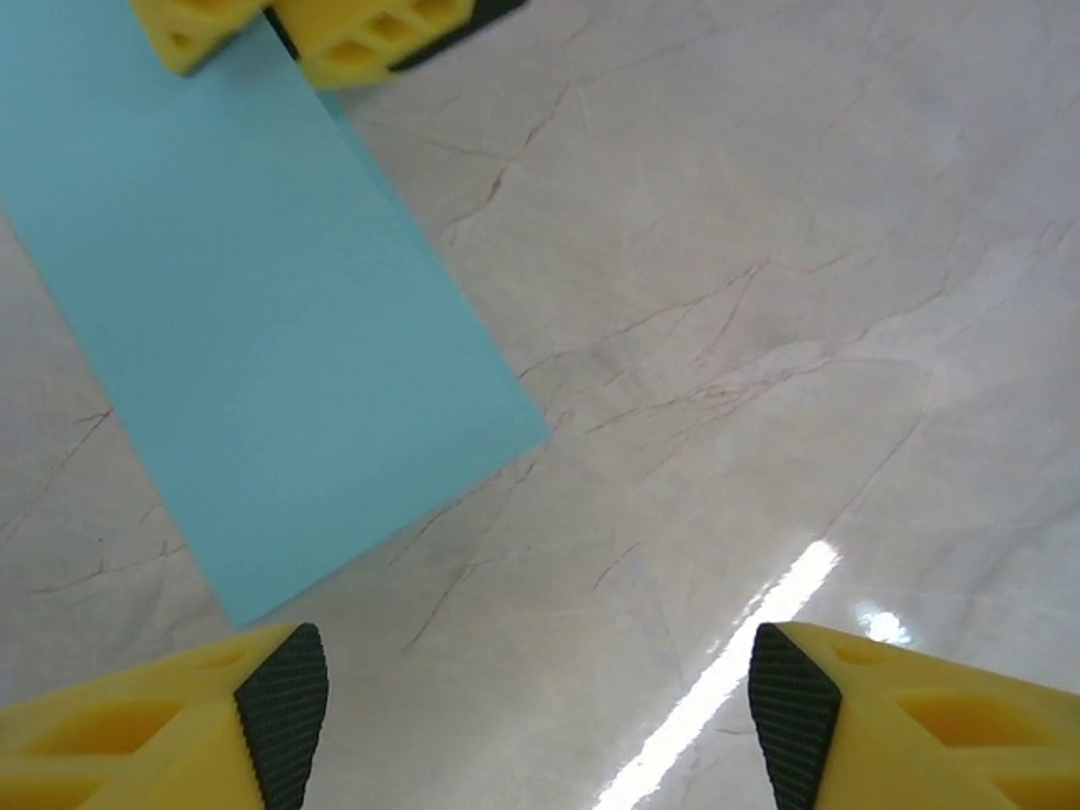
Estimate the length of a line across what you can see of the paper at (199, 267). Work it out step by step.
Real size ≈ 9.4 cm
Endpoints: (80, 341), (372, 162)
Apparent size = sqrt((372 - 80)^2 + (341 - 162)^2) = 342 px
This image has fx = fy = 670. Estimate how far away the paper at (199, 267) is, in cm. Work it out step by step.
Distance from the camera = focal length * real size / apparent size = 670 * 9.4 / 342 = 18.4 cm
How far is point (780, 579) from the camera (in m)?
0.188
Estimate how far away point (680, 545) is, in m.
0.186
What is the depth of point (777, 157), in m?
0.222
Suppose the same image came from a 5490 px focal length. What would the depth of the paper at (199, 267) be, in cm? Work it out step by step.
Distance from the camera = focal length * real size / apparent size = 5490 * 9.4 / 342 = 150.9 cm
